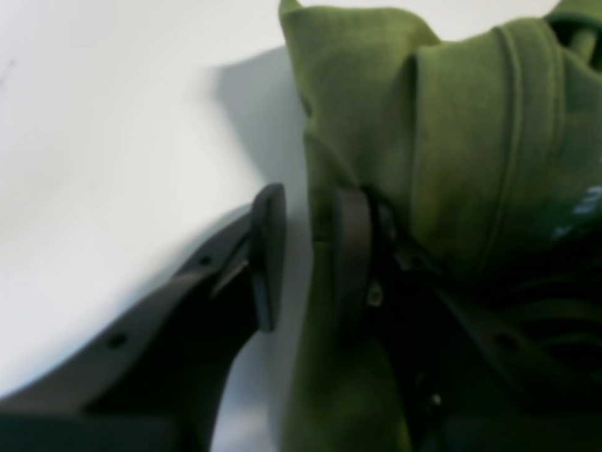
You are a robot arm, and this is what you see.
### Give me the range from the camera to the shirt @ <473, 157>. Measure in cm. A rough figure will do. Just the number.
9

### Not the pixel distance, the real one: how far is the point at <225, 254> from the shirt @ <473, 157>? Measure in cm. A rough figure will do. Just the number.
7

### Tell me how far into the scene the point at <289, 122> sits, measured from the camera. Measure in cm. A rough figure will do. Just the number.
12

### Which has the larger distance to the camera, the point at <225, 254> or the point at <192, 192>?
point at <192, 192>

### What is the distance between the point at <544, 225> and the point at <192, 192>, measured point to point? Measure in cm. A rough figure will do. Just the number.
10

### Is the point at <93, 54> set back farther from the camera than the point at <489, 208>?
yes

